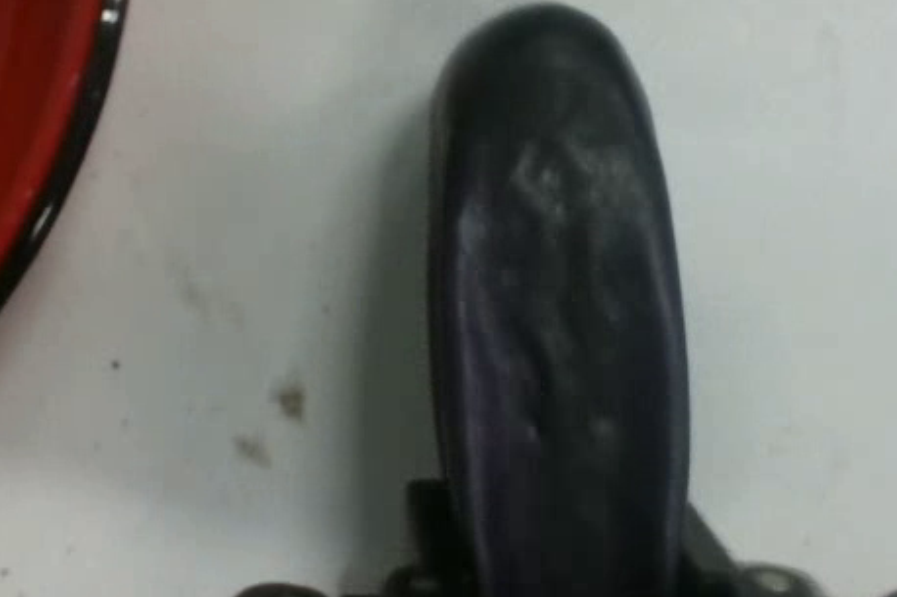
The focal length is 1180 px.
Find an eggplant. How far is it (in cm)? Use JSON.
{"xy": [559, 353], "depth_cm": 15.6}
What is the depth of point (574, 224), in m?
0.159
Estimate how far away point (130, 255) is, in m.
0.230
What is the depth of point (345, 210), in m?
0.230
